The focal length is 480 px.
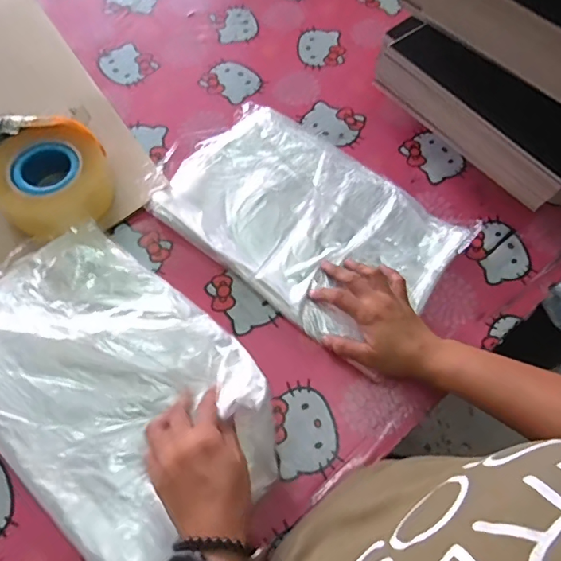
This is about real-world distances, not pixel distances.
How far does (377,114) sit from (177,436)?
0.489m

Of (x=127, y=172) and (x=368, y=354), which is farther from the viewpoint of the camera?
(x=127, y=172)

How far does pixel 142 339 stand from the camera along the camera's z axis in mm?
476

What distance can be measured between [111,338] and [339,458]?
0.821 feet

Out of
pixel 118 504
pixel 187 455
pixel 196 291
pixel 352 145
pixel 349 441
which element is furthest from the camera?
pixel 352 145

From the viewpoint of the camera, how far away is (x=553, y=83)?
1.415 ft

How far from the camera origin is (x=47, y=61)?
0.665 m

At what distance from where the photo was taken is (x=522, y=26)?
16.29 inches

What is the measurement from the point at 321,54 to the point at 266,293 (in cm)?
40.3

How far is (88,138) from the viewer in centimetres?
53.8

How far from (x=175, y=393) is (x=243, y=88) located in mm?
431

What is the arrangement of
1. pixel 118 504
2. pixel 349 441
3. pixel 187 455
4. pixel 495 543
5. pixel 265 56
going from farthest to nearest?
pixel 265 56 > pixel 349 441 > pixel 118 504 > pixel 187 455 > pixel 495 543

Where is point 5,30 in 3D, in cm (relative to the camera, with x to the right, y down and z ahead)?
(-40.4, -36.7, 67.8)

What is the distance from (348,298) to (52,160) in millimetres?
362

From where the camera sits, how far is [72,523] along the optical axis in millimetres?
417

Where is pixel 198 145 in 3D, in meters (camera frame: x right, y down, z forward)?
(-0.103, -0.170, 0.589)

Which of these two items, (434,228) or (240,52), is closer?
(434,228)

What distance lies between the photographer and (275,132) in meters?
0.617

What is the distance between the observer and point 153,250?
54.9 centimetres

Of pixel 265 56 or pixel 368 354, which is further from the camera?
pixel 265 56

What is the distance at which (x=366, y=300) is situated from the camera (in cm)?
49.3

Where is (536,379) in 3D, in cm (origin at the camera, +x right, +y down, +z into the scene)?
(22.7, 8.7, 42.9)

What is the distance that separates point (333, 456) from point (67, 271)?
335 mm
